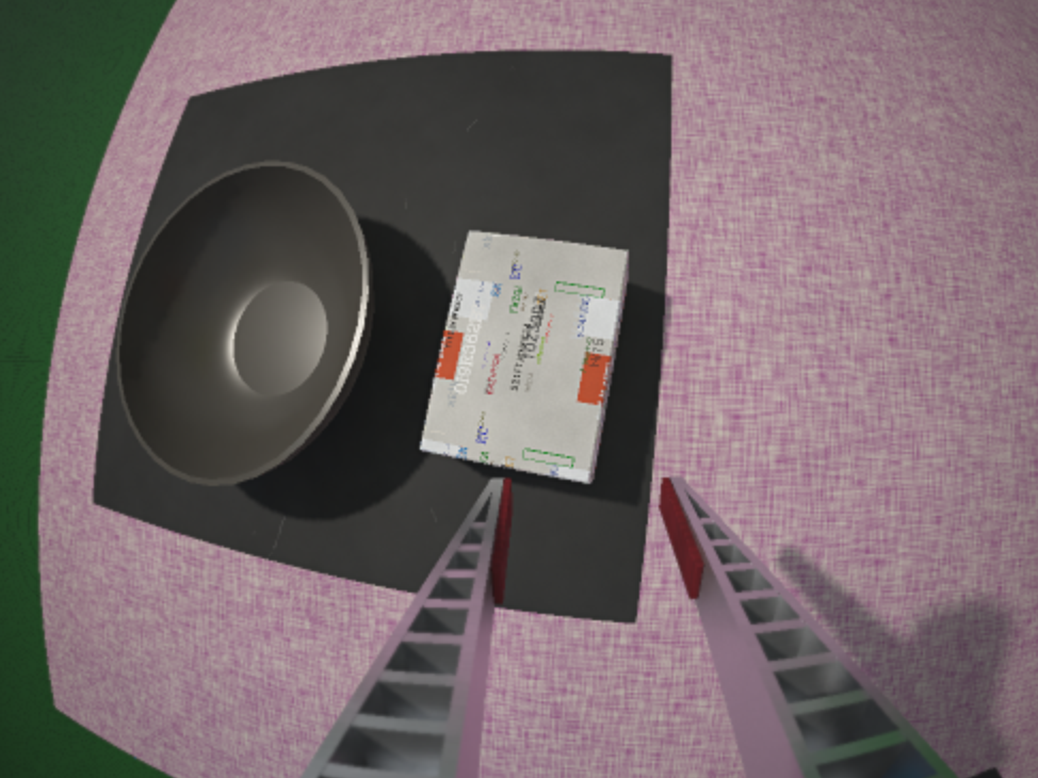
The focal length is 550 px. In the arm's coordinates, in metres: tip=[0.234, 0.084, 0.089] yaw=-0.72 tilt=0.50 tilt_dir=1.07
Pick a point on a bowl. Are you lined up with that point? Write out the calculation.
Bowl: pixel (246, 322)
Going straight down, the gripper lands at: (598, 485)
Error right in the image ~ -0.203 m
Error up in the image ~ 0.089 m
Image right, in the arm's axes = (cos(yaw), sin(yaw)) = (cos(-0.72), sin(-0.72)) = (0.752, -0.659)
Image up, in the arm's axes = (-sin(yaw), cos(yaw)) = (0.659, 0.752)
Move = error right * image right + error up * image up = -0.203 * (0.752, -0.659) + 0.089 * (0.659, 0.752) = (-0.094, 0.201) m
Goal = tip + move = (0.234, 0.084) + (-0.094, 0.201) = (0.140, 0.285) m
Distance to move = sqrt((-0.094)**2 + 0.201**2) = 0.222 m
Lined up (within 0.02 m)? 0.222 >= 0.02, so no
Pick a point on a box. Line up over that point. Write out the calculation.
Box: pixel (527, 354)
Going straight down, the gripper lands at: (598, 485)
Error right in the image ~ -0.027 m
Error up in the image ~ 0.055 m
Image right, in the arm's axes = (cos(yaw), sin(yaw)) = (cos(-0.72), sin(-0.72)) = (0.752, -0.659)
Image up, in the arm's axes = (-sin(yaw), cos(yaw)) = (0.659, 0.752)
Move = error right * image right + error up * image up = -0.027 * (0.752, -0.659) + 0.055 * (0.659, 0.752) = (0.016, 0.059) m
Goal = tip + move = (0.234, 0.084) + (0.016, 0.059) = (0.250, 0.143) m
Distance to move = sqrt(0.016**2 + 0.059**2) = 0.061 m
Already lined up (within 0.02 m)? 0.061 >= 0.02, so no
